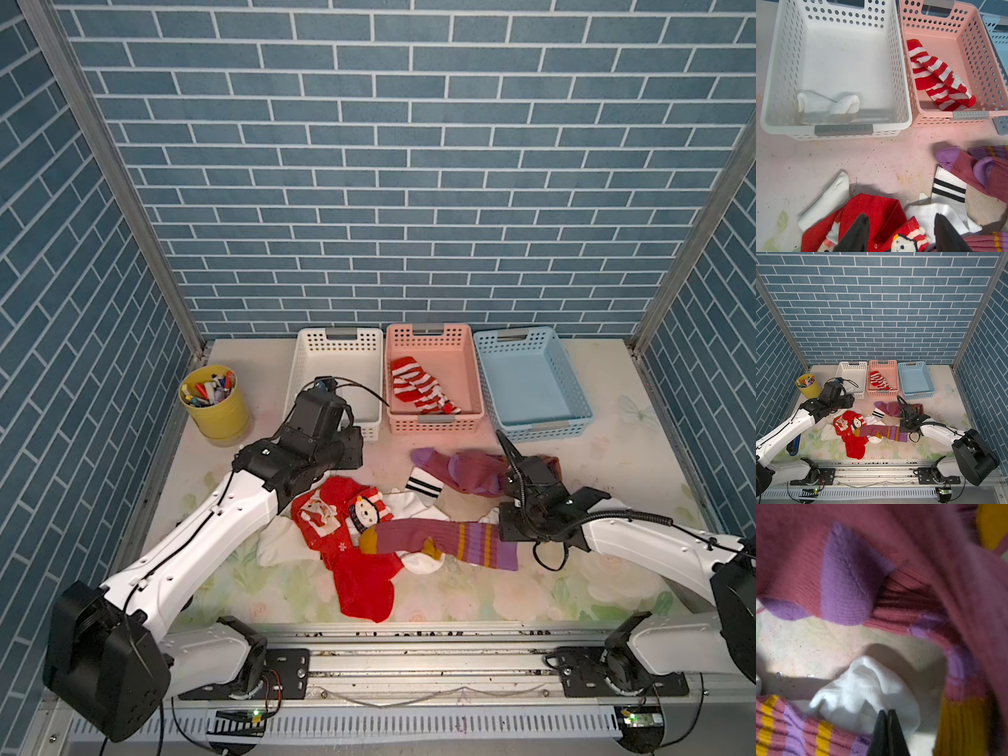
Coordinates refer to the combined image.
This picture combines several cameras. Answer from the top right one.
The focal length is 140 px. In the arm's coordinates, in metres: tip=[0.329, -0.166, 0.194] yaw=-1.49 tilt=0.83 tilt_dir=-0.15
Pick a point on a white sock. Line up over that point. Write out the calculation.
White sock: pixel (827, 106)
Spot straight below the gripper: (879, 199)
Offset right in the image ≈ -0.108 m
Offset up in the image ≈ 0.158 m
Image right, in the arm's axes = (cos(yaw), sin(yaw)) = (cos(-1.49), sin(-1.49)) = (0.081, -0.997)
Image up, in the arm's axes = (-sin(yaw), cos(yaw)) = (0.997, 0.081)
Move = offset right * image right + offset up * image up = -0.108 * (0.081, -0.997) + 0.158 * (0.997, 0.081) = (0.149, 0.120) m
New position = tip + move = (0.329, -0.166) + (0.149, 0.120) = (0.478, -0.046) m
Distance to move = sqrt(0.149^2 + 0.120^2) = 0.191 m
Already lined up (within 0.02 m)? 0.191 >= 0.02, so no
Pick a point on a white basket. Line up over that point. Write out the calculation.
White basket: pixel (836, 131)
Spot straight below the gripper: (879, 199)
Offset right in the image ≈ -0.071 m
Offset up in the image ≈ 0.089 m
Image right, in the arm's axes = (cos(yaw), sin(yaw)) = (cos(-1.49), sin(-1.49)) = (0.081, -0.997)
Image up, in the arm's axes = (-sin(yaw), cos(yaw)) = (0.997, 0.081)
Move = offset right * image right + offset up * image up = -0.071 * (0.081, -0.997) + 0.089 * (0.997, 0.081) = (0.083, 0.078) m
New position = tip + move = (0.329, -0.166) + (0.083, 0.078) = (0.412, -0.088) m
Distance to move = sqrt(0.083^2 + 0.078^2) = 0.114 m
Already lined up (within 0.02 m)? 0.114 >= 0.02, so no
